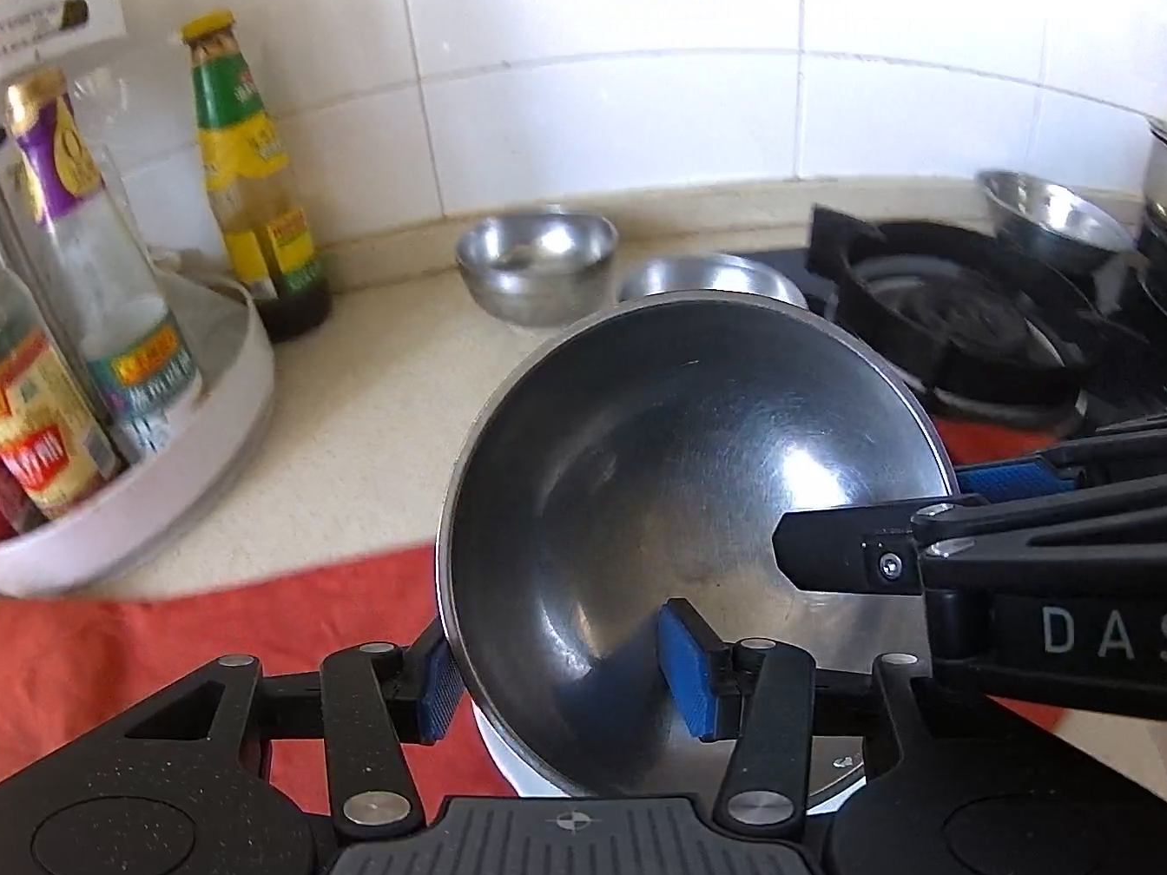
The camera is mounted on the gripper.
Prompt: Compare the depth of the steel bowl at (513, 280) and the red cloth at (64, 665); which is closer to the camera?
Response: The red cloth.

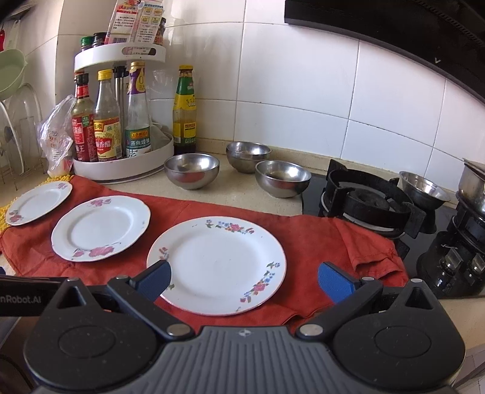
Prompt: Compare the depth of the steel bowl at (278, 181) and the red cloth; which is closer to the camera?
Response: The red cloth.

